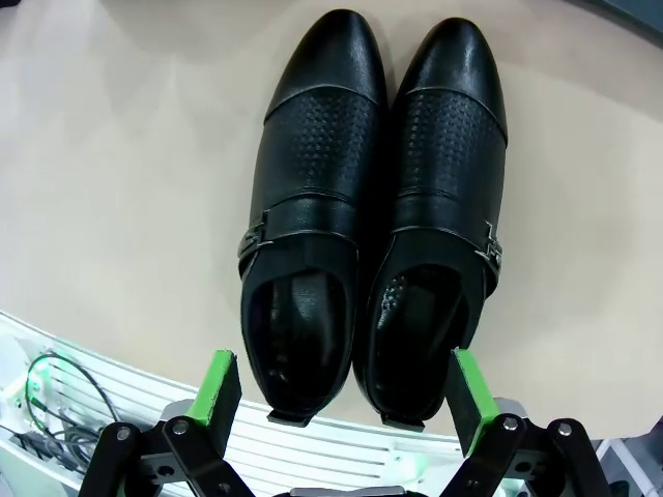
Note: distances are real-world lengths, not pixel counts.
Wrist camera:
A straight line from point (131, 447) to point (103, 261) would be 28.2cm long.
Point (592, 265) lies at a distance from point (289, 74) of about 27.8cm.
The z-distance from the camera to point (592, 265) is 26.1cm.
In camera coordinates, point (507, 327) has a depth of 28.0cm.
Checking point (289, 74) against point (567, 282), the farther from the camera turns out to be point (567, 282).
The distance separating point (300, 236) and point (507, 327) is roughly 19.5cm.
